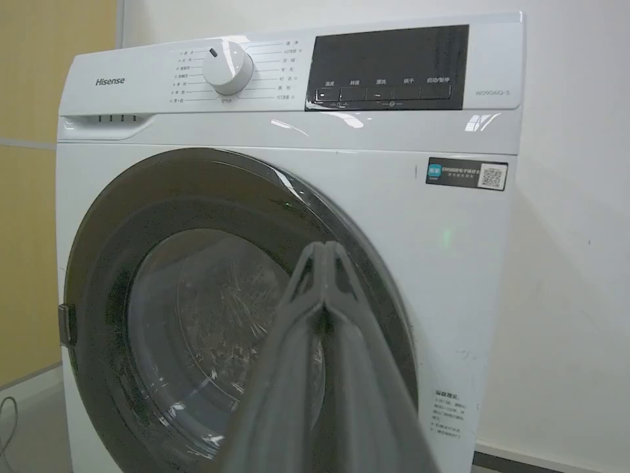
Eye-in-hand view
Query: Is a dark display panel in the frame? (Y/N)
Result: Y
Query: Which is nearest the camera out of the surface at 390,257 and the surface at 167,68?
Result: surface at 390,257
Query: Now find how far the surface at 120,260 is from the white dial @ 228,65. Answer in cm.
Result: 29
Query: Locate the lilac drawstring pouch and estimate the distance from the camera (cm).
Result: no lilac drawstring pouch in this image
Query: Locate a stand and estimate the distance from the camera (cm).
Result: not in this picture
